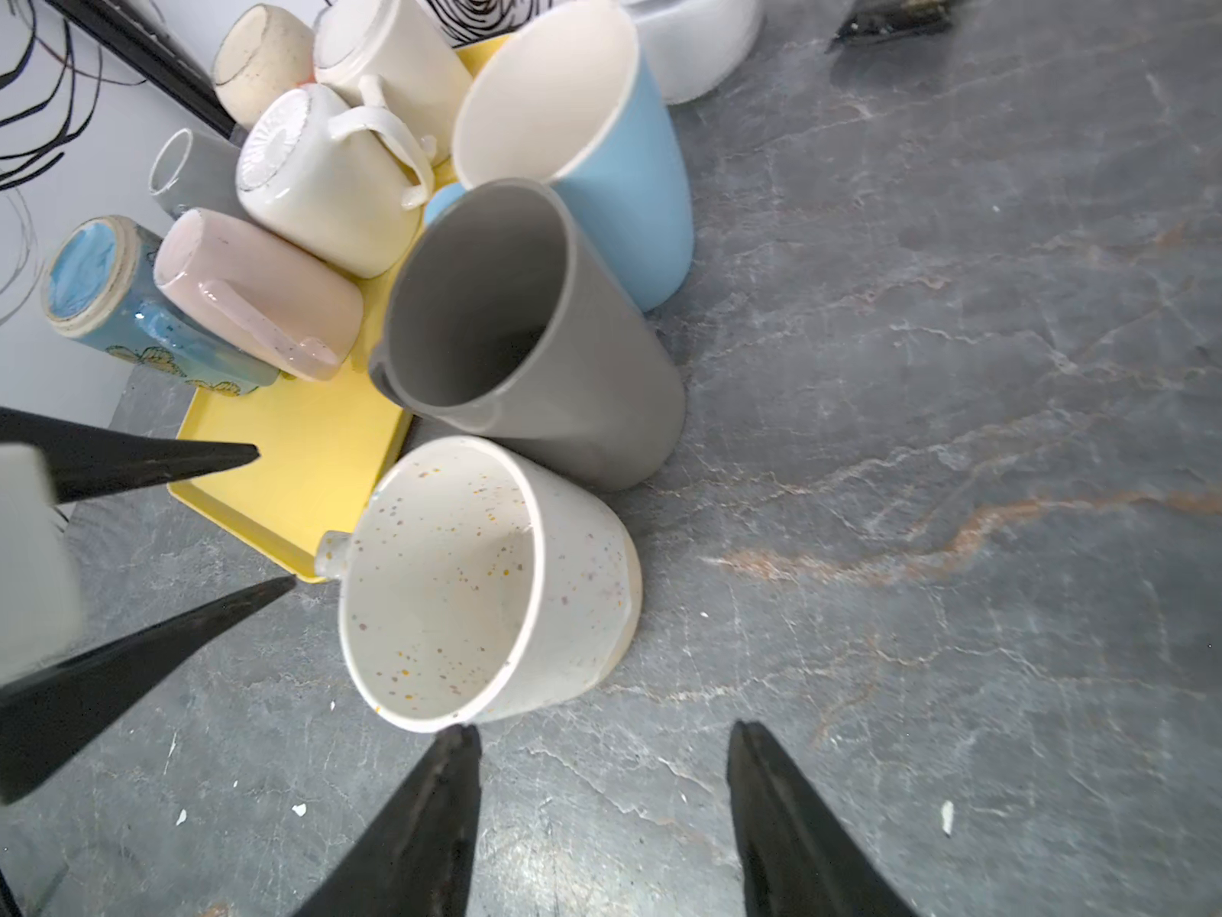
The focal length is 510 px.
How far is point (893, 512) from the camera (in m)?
0.196
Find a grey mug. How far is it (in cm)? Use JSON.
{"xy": [545, 358], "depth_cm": 14.9}
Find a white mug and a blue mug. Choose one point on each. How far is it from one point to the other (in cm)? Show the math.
White mug: at (326, 189), depth: about 32.3 cm
Blue mug: at (560, 119), depth: about 21.4 cm
Offset across the image: about 15.9 cm
Depth offset = 32.3 - 21.4 = 10.9 cm
Total distance = sqrt(offset across the image^2 + depth offset^2) = sqrt(15.9^2 + 10.9^2) = 19.3 cm
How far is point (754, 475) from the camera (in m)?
0.224
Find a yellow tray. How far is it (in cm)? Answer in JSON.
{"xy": [326, 431], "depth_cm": 36.9}
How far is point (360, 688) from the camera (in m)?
0.171
